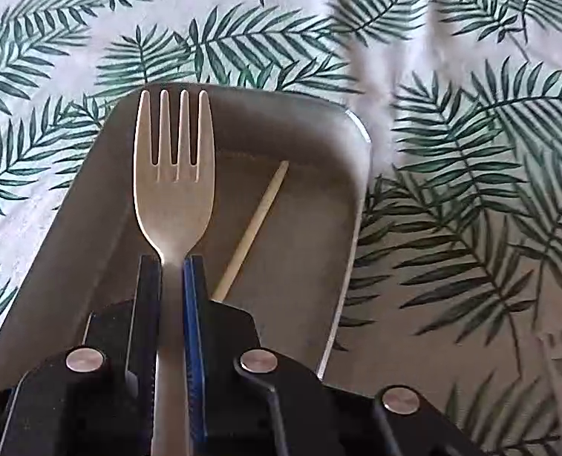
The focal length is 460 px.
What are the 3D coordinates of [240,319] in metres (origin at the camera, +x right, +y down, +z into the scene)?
(-0.008, 0.020, 0.100)

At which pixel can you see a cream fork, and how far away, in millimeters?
(172,170), 142 millimeters

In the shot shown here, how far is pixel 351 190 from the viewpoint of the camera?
232 millimetres

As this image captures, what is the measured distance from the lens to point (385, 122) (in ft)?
0.841

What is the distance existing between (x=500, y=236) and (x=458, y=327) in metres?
0.054

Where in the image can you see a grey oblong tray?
[351, 191]

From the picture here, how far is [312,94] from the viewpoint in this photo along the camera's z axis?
10.45 inches

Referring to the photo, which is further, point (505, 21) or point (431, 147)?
point (505, 21)

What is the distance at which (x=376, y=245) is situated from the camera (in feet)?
0.732

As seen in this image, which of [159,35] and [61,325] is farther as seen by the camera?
[159,35]

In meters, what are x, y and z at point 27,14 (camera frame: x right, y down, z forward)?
(-0.222, -0.191, 0.332)

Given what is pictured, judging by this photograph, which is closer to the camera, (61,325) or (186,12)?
(61,325)

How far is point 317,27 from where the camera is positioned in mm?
294

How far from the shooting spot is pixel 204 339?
0.089m

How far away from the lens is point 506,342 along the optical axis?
19.9 cm

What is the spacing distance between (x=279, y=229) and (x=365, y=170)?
5.8 cm

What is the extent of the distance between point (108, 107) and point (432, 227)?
0.685 ft

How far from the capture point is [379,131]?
254 mm

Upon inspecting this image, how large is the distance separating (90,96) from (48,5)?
145 millimetres
